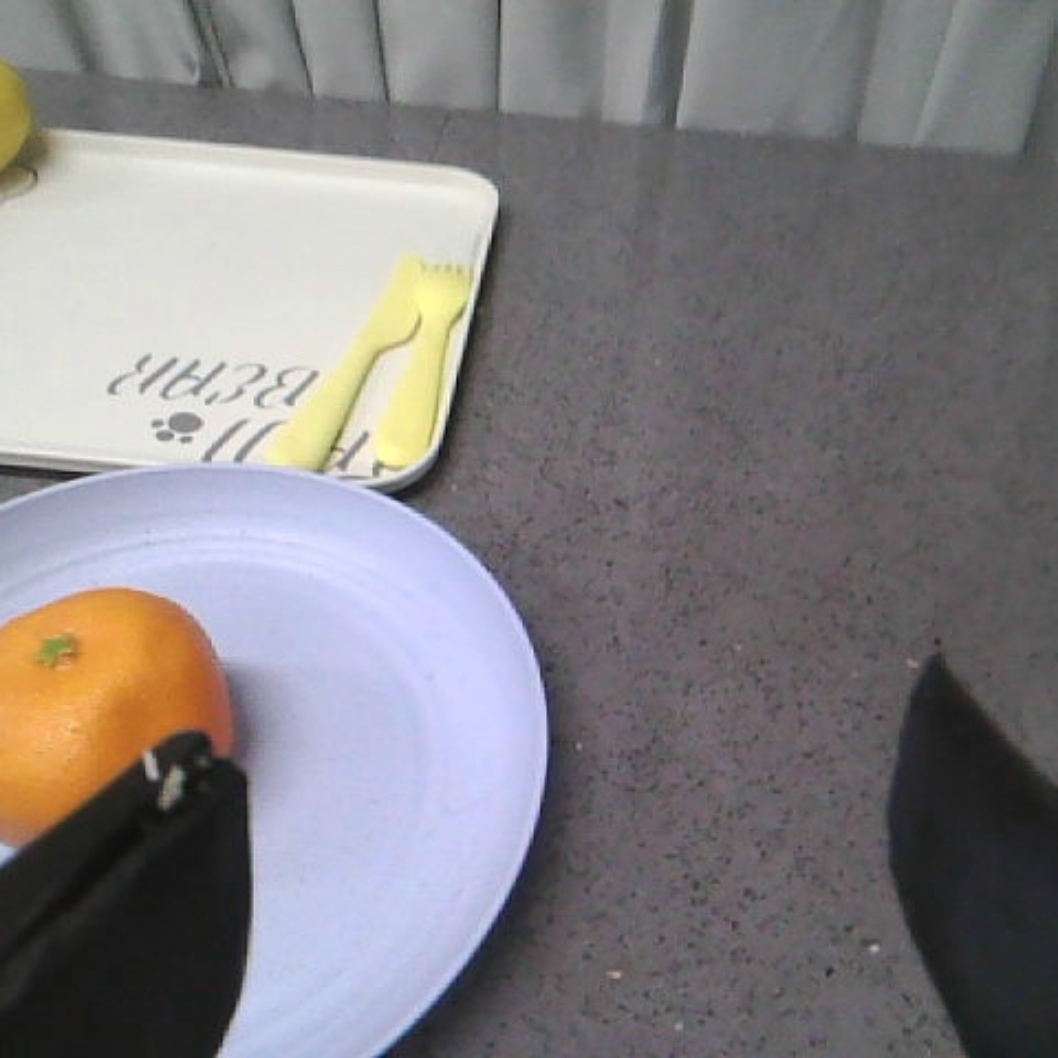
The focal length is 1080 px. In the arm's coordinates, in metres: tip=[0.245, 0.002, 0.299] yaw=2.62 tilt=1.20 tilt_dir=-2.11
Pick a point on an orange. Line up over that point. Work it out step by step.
Orange: at (109, 671)
Spot straight below the gripper: below the image
Error right in the image ~ -0.111 m
Error up in the image ~ 0.115 m
Image right, in the arm's axes = (cos(yaw), sin(yaw)) = (cos(2.62), sin(2.62)) = (-0.867, 0.498)
Image up, in the arm's axes = (-sin(yaw), cos(yaw)) = (-0.498, -0.867)
Move = error right * image right + error up * image up = -0.111 * (-0.867, 0.498) + 0.115 * (-0.498, -0.867) = (0.039, -0.155) m
New position = tip + move = (0.245, 0.002) + (0.039, -0.155) = (0.284, -0.153) m
Distance to move = sqrt(0.039**2 + (-0.155)**2) = 0.160 m
Lined up before the move (within 0.02 m)? 0.160 >= 0.02, so no
